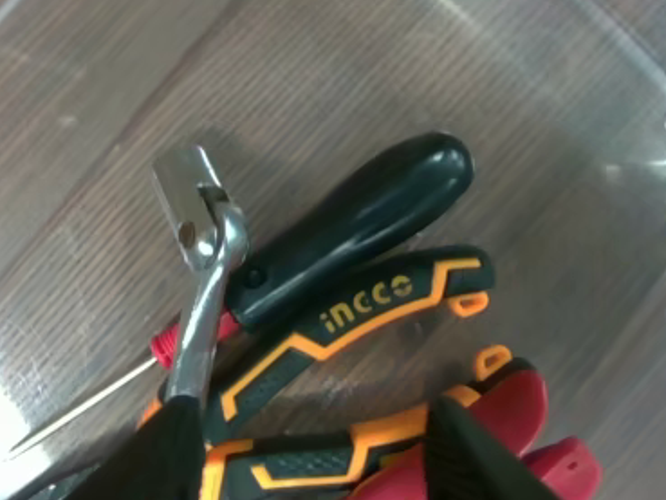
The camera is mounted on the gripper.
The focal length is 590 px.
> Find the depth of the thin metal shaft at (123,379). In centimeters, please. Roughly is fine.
From the look of it, the thin metal shaft at (123,379) is 16 centimetres from the camera.
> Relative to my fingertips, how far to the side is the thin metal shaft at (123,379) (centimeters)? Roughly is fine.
In the left-right direction, the thin metal shaft at (123,379) is displaced from the claw by 5 centimetres left.
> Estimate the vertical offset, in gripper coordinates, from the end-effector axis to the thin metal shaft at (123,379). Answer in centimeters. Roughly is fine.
For the arm to point straight at the thin metal shaft at (123,379), its up/down shift in the gripper's own frame is 4 centimetres down.
